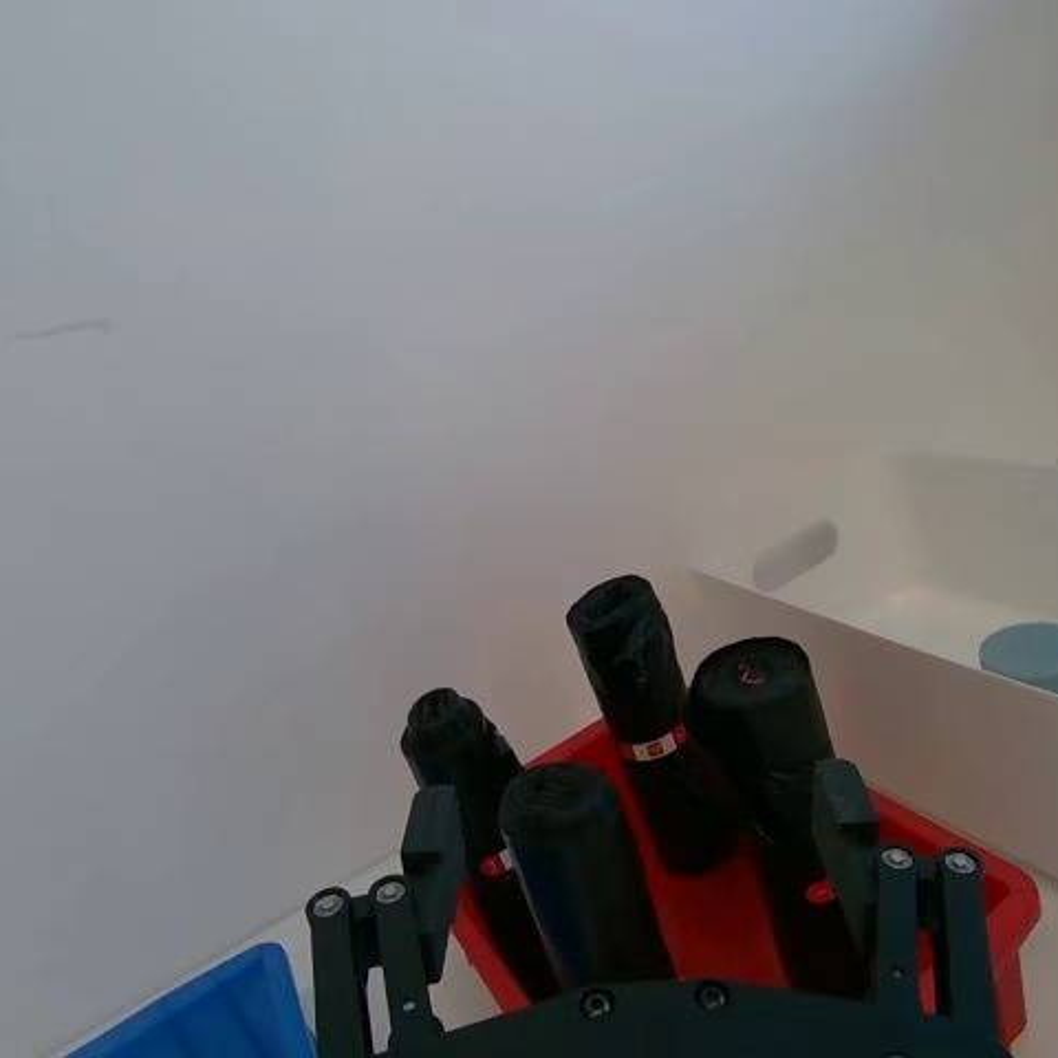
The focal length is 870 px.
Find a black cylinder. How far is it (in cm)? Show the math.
Pixel: (565, 827)
Endpoints: (526, 899), (639, 859)
Size in pixels = sqrt((639 - 526)**2 + (899 - 859)**2) = 120 px
True size ~ 3.9 cm
Depth = focal length * true size / size in pixels = 870 * 3.9 / 120 = 28.3 cm
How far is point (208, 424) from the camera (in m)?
0.450
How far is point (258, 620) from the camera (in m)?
0.479
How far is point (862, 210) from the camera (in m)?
0.633
